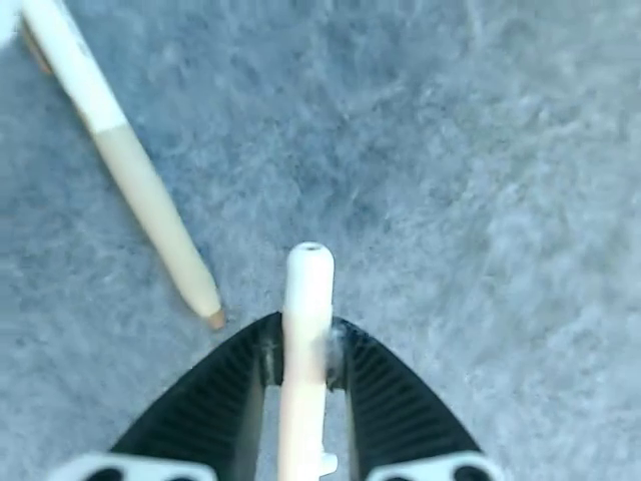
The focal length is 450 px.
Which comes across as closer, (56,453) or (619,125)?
(619,125)

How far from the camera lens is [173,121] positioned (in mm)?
134

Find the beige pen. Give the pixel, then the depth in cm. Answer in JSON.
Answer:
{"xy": [131, 170], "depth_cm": 13.0}

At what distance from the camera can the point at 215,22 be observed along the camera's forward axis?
0.13 m

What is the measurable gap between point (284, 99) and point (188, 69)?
28mm

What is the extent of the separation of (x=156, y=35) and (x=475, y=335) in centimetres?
13.7

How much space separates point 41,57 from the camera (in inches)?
4.95

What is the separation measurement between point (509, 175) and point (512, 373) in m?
0.07

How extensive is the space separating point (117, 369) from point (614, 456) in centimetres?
18.9

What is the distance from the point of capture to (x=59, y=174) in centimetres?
13.7

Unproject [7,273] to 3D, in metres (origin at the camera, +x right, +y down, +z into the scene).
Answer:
(-0.105, 0.010, 0.146)

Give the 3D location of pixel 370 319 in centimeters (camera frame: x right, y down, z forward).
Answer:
(1.3, 2.7, 15.5)

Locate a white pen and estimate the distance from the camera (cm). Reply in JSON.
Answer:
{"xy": [307, 302], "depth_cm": 11.5}

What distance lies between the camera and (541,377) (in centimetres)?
16.3

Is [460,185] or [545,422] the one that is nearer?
[460,185]

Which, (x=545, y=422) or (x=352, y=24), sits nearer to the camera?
(x=352, y=24)

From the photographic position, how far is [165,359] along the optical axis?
0.16 m

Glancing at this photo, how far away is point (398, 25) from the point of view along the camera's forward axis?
0.13m

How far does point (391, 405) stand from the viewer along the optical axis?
0.307 feet
